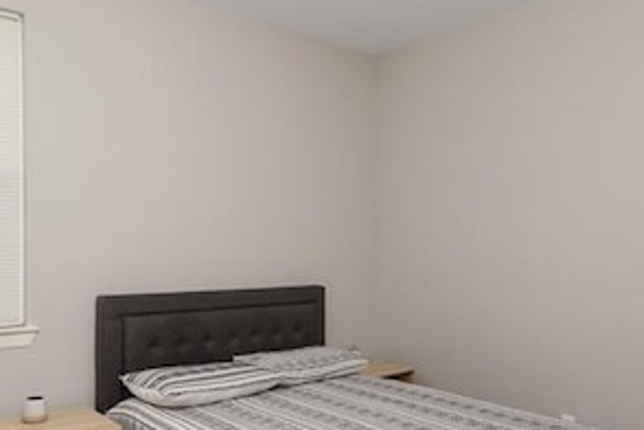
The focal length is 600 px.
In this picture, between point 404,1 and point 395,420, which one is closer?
point 395,420

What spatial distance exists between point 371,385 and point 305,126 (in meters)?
1.78

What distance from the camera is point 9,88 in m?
2.83

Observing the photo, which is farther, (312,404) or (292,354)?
(292,354)

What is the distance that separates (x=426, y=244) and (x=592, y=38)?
62.5 inches

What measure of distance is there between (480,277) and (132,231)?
6.88 feet

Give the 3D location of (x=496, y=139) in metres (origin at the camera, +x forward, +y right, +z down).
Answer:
(3.68, 1.06, -0.45)

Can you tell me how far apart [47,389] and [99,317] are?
1.36 feet

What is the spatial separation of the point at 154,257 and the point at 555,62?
97.5 inches

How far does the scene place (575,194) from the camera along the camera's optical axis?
3.27m

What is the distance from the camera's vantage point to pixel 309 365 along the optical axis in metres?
3.24

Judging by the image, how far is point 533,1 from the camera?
3.50 meters

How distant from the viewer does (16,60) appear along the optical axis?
112 inches

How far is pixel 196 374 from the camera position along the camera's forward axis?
9.48 feet

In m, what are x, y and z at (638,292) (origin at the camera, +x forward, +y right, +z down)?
(2.99, 1.60, 0.40)

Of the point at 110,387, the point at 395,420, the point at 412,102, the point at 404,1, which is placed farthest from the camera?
the point at 412,102

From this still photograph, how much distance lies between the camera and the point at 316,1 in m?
3.49

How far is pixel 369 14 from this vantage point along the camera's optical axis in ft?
12.1

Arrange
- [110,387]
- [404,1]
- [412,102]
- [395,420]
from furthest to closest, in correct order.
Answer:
[412,102], [404,1], [110,387], [395,420]

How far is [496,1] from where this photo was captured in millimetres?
3517

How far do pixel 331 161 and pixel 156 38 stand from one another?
1421 mm

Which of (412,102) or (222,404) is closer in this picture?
(222,404)

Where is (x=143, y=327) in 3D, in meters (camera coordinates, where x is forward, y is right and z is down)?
(3.07, -0.93, 0.59)
